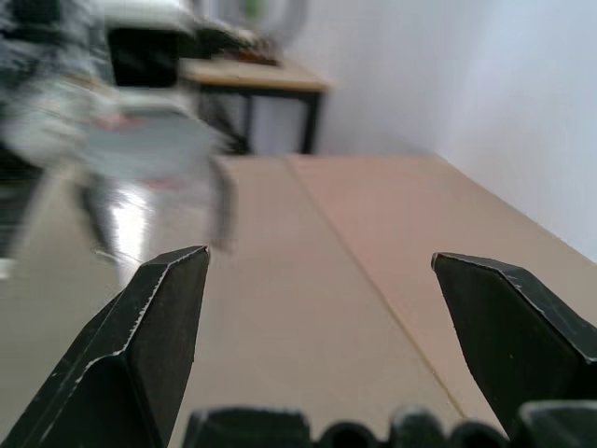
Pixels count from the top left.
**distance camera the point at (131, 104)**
193 mm

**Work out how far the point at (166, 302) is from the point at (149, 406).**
18 mm

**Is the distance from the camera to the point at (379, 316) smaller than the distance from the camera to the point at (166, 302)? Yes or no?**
No

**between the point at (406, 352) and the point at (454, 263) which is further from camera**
The point at (406, 352)

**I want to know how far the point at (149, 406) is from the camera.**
63 mm

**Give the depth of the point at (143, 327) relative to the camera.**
62 mm

